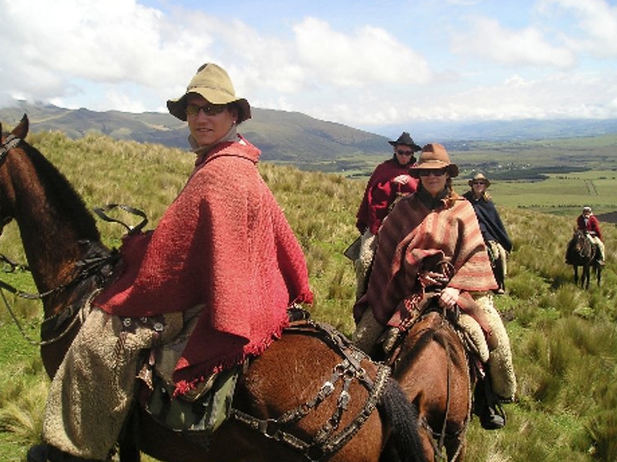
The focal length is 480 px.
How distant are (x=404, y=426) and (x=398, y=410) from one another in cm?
9

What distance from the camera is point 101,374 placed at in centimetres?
268

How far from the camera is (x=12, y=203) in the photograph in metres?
3.29

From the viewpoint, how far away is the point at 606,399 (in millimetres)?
6614

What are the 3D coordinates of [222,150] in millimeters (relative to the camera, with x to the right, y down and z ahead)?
(-444, -420, 2488)

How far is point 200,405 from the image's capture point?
254 centimetres

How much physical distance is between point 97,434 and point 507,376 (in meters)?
3.54

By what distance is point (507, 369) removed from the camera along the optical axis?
14.7 feet

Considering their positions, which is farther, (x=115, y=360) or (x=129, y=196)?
(x=129, y=196)

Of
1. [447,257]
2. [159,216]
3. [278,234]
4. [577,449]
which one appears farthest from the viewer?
[159,216]

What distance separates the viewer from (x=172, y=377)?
2508 millimetres

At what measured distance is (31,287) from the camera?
7488mm

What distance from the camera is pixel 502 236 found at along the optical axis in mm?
9367

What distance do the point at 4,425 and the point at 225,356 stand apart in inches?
141

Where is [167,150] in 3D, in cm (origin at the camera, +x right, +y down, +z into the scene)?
(-599, -342, 2049)

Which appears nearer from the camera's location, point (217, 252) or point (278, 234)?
point (217, 252)

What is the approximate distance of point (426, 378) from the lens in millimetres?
3525

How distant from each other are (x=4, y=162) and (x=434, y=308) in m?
3.57

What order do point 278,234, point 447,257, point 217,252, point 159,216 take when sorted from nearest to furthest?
1. point 217,252
2. point 278,234
3. point 447,257
4. point 159,216

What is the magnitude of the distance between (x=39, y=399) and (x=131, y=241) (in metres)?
3.12

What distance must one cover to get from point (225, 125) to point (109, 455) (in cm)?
207

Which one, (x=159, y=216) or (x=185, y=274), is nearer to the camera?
(x=185, y=274)

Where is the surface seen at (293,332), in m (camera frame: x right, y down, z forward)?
(-0.09, 0.61, 2.84)
